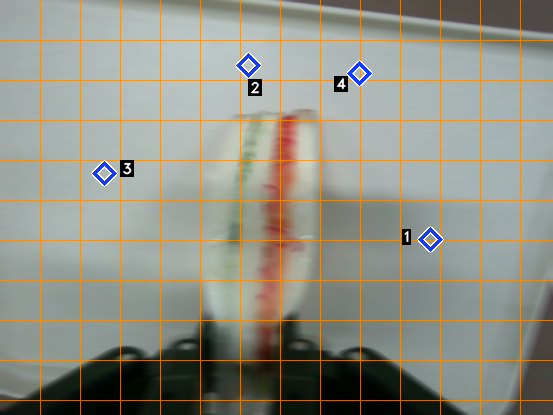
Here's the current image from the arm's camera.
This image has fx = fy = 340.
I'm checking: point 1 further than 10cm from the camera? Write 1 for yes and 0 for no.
1
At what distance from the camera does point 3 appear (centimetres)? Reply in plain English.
Judging by eye, point 3 is 20.9cm from the camera.
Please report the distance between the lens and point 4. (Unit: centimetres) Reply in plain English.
From the viewpoint of this photo, point 4 is 19.7cm away.
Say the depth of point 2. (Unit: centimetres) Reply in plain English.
The camera is separated from point 2 by 19.6cm.
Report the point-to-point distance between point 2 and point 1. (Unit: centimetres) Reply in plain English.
Straight-line distance, point 2 to point 1: 16.0cm.
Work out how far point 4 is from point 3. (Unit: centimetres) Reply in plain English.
The distance from point 4 to point 3 is 16.8cm.
